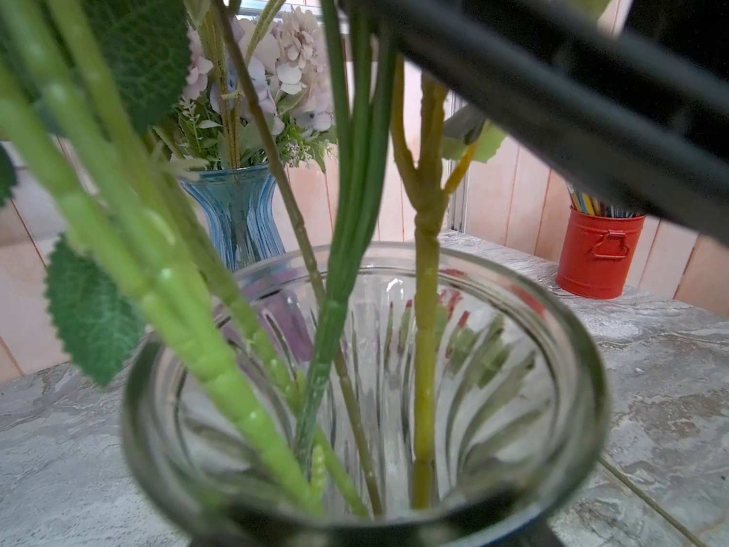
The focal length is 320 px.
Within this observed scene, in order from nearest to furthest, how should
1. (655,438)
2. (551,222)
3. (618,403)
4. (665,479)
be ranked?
(665,479)
(655,438)
(618,403)
(551,222)

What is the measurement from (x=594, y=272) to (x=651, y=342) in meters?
0.11

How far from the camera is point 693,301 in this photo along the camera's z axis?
463 millimetres

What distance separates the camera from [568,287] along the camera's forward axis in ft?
1.59

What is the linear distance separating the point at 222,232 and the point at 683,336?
0.55m

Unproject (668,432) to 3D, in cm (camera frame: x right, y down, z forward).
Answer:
(27.1, 13.3, 27.7)

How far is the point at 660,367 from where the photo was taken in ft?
1.13

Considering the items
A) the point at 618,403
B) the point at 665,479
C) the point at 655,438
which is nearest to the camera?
the point at 665,479

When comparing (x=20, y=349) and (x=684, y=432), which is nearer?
(x=684, y=432)

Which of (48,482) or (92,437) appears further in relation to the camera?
(92,437)

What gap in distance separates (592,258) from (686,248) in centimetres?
14.8

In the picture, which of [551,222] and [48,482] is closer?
[48,482]

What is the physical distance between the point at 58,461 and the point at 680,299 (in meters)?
0.79

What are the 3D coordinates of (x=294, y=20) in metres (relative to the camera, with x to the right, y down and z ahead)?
(-0.053, -0.180, 0.255)

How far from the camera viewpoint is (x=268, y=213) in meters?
0.32

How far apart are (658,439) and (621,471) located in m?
0.06

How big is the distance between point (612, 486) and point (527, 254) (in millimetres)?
446

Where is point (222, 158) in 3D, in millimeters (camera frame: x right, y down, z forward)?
(-117, -89, 275)

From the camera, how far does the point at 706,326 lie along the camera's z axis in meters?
0.40

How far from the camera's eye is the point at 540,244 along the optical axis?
2.128 feet

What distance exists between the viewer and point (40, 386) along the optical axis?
391 mm

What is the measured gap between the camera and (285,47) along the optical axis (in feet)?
0.84

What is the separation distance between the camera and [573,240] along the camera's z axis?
45.2 cm
